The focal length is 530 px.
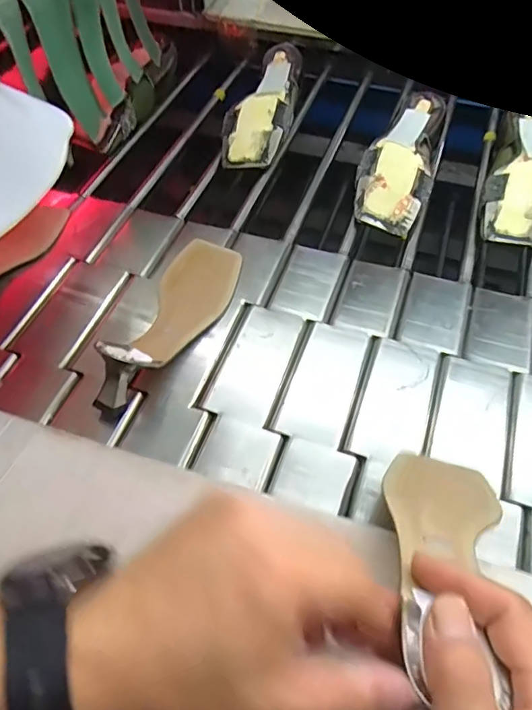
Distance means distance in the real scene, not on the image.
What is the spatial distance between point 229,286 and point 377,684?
38.9 cm

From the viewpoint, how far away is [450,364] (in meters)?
0.485

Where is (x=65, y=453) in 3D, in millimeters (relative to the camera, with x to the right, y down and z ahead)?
(-140, 69, 372)

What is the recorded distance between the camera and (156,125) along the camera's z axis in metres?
0.738

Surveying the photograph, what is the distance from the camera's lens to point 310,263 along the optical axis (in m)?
0.565

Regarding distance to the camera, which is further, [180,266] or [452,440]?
[180,266]

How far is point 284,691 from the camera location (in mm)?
203

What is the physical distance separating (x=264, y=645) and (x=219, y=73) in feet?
2.753

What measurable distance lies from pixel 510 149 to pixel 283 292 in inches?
13.19

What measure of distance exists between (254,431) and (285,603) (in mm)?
249

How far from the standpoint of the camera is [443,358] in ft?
1.612

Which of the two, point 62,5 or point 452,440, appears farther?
point 62,5

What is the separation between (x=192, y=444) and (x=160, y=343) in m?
0.097

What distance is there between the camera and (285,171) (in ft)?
3.156

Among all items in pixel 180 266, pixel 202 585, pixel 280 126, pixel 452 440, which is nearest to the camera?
pixel 202 585

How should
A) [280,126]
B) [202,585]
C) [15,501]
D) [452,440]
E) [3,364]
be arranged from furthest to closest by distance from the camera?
[280,126]
[3,364]
[452,440]
[15,501]
[202,585]

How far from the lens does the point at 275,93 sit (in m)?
0.662

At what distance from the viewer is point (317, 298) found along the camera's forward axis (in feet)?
1.751

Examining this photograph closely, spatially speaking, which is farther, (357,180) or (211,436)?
(357,180)

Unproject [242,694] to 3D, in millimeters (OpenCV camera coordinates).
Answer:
(-9, 128, 201)

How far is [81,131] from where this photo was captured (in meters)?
0.612

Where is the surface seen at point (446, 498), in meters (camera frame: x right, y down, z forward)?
(0.118, 0.094, 0.349)

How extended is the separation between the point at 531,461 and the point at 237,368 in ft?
0.843
